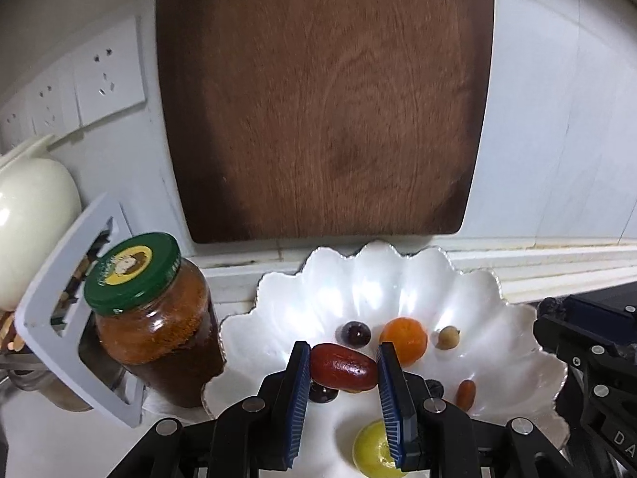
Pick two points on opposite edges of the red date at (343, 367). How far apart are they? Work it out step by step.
True span ≈ 1.8 cm
Edges: (340, 390), (347, 348)
Span in the image = sqrt((347 - 340)^2 + (390 - 348)^2) = 43 px
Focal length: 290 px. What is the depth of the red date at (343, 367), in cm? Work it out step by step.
Depth = focal length * true span / span in the image = 290 * 1.8 / 43 = 12.1 cm
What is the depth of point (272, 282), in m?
0.261
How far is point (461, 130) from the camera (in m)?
0.210
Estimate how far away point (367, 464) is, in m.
0.164
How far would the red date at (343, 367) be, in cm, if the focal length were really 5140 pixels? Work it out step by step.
Depth = focal length * true span / span in the image = 5140 * 1.8 / 43 = 215.2 cm
